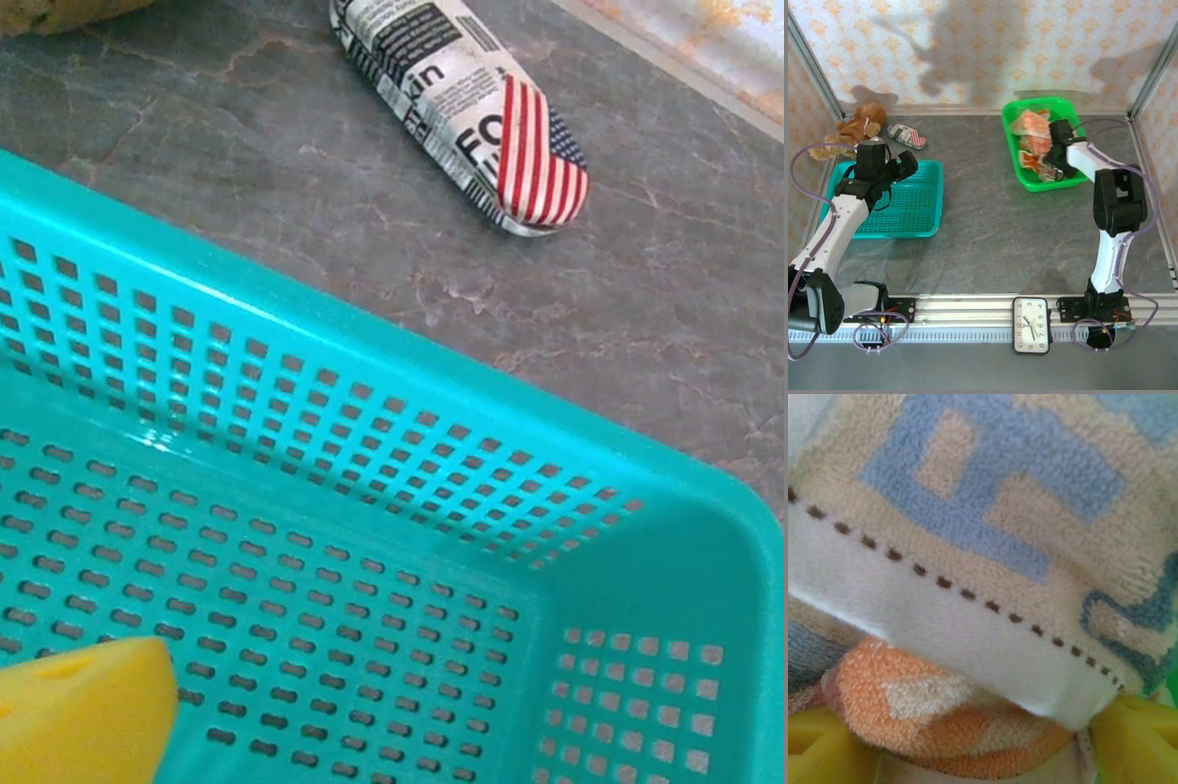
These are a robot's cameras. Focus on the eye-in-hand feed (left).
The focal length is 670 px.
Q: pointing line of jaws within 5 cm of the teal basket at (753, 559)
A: Nope.
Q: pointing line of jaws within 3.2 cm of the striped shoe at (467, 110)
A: Nope.
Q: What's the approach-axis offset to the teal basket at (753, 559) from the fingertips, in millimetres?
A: It's 97 mm.
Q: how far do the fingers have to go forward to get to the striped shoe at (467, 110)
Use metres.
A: Estimated 0.268 m.
